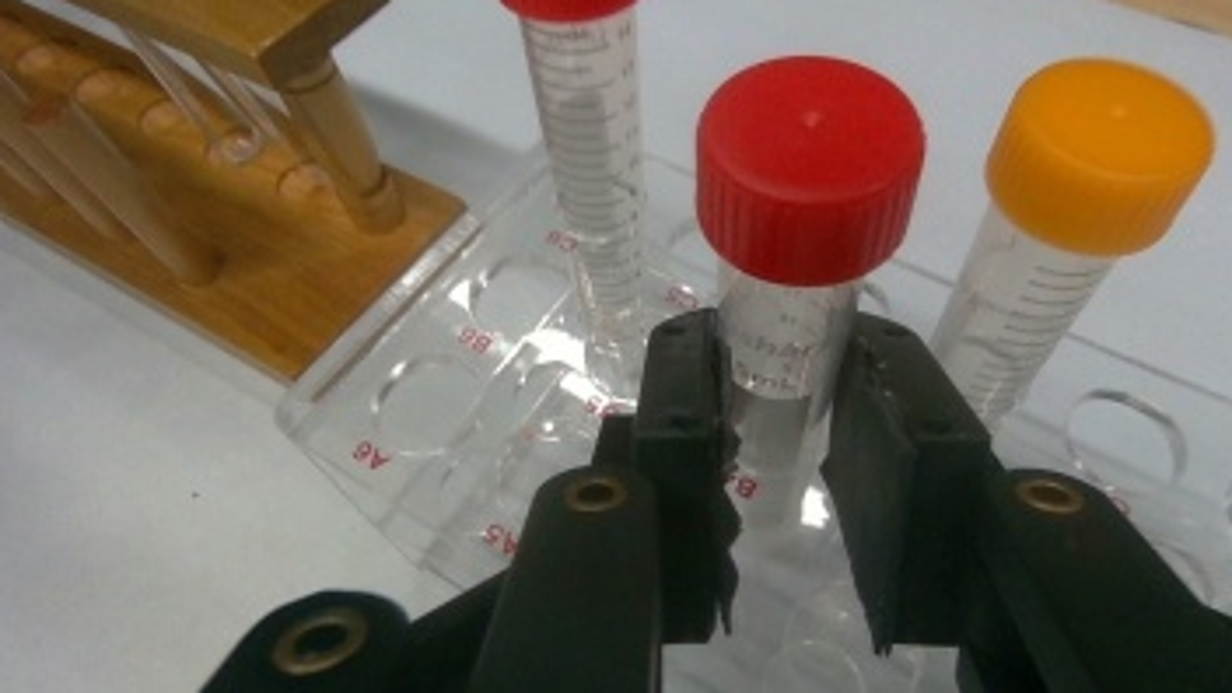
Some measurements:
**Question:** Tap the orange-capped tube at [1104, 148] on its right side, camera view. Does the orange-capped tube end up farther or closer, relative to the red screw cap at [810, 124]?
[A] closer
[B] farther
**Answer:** [A] closer

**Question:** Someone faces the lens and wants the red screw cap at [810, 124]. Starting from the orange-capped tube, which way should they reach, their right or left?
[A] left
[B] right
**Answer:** [B] right

